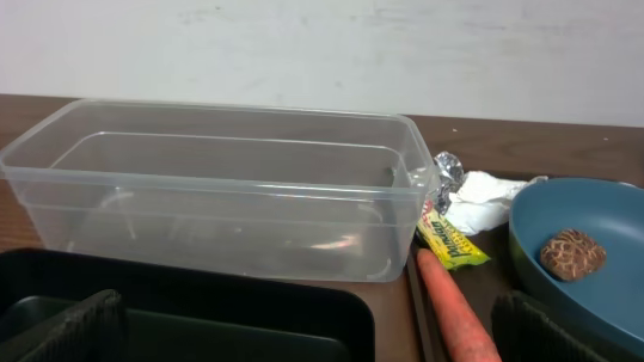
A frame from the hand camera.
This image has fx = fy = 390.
Question: Say whether pixel (394, 108) is located less than 130 centimetres from the camera that shot this.
Answer: yes

Question: Find a black tray and give the pixel.
Answer: (167, 330)

Question: Which one is more distant from the lens: the carrot or pixel (335, 60)?
Answer: pixel (335, 60)

Question: I'd like to know which is nearer the camera: pixel (26, 29) or pixel (75, 268).
Answer: pixel (75, 268)

